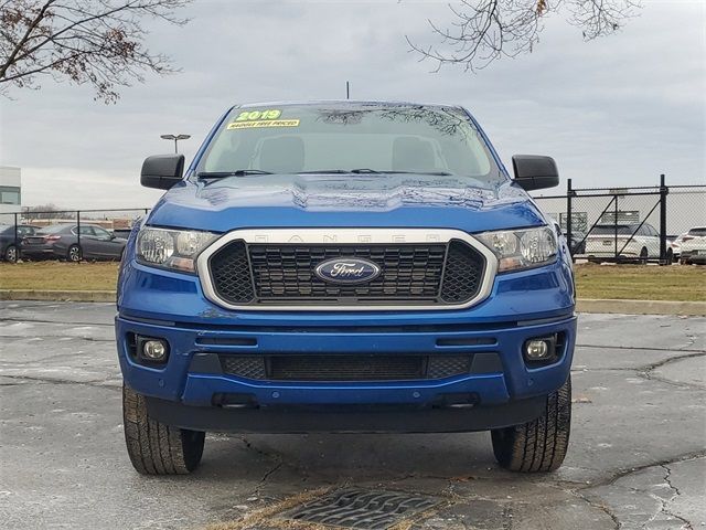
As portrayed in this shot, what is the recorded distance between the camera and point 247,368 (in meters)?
3.33

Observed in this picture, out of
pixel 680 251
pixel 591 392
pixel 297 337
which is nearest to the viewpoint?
pixel 297 337

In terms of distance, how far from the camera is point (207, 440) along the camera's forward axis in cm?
470

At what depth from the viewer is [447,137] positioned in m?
5.00

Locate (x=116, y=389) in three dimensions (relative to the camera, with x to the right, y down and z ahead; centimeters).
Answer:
(-166, 87, 623)

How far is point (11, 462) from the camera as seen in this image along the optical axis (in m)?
4.31

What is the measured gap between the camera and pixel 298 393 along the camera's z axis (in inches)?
130

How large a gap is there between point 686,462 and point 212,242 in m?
2.53

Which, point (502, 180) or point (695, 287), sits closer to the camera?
point (502, 180)

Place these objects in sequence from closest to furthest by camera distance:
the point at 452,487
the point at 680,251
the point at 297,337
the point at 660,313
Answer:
1. the point at 297,337
2. the point at 452,487
3. the point at 660,313
4. the point at 680,251

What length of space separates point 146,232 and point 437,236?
3.91 feet

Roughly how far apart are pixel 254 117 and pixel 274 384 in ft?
7.52

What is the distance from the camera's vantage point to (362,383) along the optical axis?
3.31 meters

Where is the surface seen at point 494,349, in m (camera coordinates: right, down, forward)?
(0.53, 0.32, 3.31)

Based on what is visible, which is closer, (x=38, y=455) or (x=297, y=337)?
(x=297, y=337)

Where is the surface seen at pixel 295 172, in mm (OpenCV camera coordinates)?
(-296, -471, 4535)

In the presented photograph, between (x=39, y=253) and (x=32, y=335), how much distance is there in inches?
798

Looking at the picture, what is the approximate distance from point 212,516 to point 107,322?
7707 millimetres

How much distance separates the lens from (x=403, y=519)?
3354 mm

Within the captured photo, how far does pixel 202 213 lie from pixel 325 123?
5.74 ft

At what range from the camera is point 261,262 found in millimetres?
3352

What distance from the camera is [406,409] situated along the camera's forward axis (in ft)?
11.1

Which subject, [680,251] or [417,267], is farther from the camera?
[680,251]
